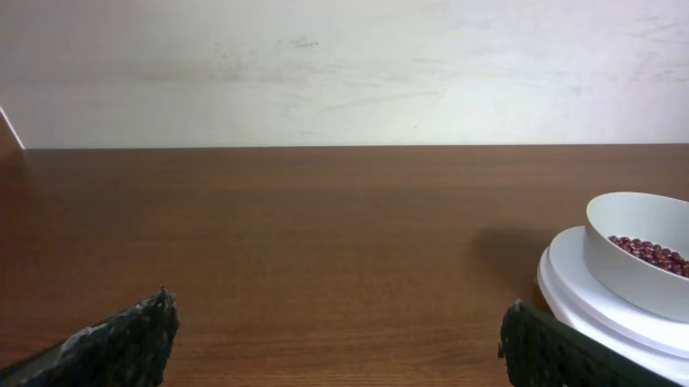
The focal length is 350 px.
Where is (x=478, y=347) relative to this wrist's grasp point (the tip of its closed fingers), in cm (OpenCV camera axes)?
(10.8, 9.0, 18.4)

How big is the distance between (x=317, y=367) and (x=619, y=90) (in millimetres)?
658

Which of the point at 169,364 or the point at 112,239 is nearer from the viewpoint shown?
the point at 169,364

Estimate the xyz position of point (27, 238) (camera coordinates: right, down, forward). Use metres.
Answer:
(-0.370, 0.051, 0.403)

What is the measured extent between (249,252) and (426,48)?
414 mm

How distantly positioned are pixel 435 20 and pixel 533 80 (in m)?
0.195

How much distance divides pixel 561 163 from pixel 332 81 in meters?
0.399

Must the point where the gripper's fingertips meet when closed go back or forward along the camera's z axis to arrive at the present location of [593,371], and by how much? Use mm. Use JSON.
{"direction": "back", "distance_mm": 30}

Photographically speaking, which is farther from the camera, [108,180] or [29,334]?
[108,180]

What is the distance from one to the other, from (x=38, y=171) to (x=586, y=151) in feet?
3.003

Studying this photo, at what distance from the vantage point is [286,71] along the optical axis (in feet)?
1.865

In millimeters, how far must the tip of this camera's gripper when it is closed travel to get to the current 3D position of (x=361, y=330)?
215

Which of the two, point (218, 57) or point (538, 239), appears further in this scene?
point (218, 57)

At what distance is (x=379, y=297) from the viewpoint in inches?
12.81

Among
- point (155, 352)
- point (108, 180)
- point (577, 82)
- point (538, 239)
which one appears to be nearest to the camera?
point (155, 352)

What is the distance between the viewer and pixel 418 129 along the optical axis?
2.032 feet

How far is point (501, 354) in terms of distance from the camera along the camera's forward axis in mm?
273

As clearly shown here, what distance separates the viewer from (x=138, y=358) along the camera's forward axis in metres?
0.078

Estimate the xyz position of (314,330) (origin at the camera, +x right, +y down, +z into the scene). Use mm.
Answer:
(-26, 115, 294)

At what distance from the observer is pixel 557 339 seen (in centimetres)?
7.5

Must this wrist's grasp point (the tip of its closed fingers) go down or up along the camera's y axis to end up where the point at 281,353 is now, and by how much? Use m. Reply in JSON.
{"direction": "down", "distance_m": 0.092}

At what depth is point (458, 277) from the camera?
34.5 centimetres

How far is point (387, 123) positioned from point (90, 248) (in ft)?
1.513

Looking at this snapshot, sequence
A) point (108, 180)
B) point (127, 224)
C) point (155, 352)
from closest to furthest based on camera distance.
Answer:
point (155, 352)
point (127, 224)
point (108, 180)

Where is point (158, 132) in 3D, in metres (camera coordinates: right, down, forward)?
(-0.331, -0.110, 0.617)

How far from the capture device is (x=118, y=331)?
7.1cm

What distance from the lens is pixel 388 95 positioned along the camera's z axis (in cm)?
58.9
